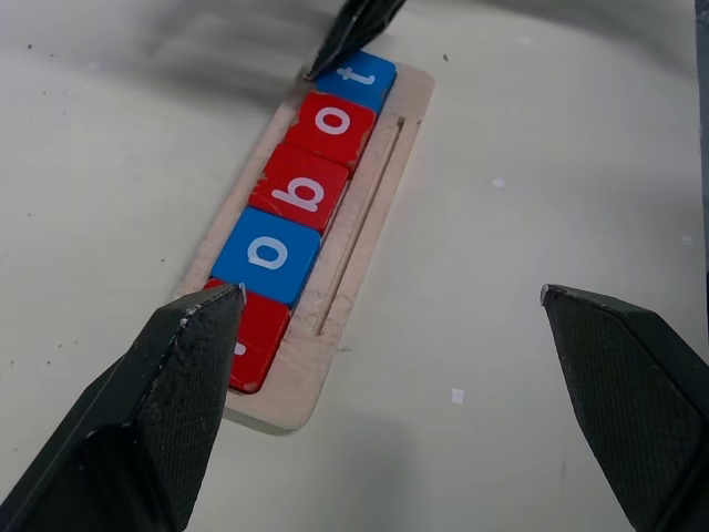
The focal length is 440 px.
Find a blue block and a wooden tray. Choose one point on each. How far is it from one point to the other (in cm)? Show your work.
Blue block: pixel (269, 254), depth ≈ 15.7 cm
Wooden tray: pixel (284, 403), depth ≈ 14.3 cm
Offset in the image plane ≈ 5.0 cm
Depth offset = 15.7 - 14.3 = 1.4 cm
Distance = sqrt(offset in the image plane^2 + depth offset^2) = sqrt(5.0^2 + 1.4^2) = 5.2 cm
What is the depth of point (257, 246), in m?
0.158
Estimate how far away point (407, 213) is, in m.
0.178
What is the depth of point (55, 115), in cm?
18.2
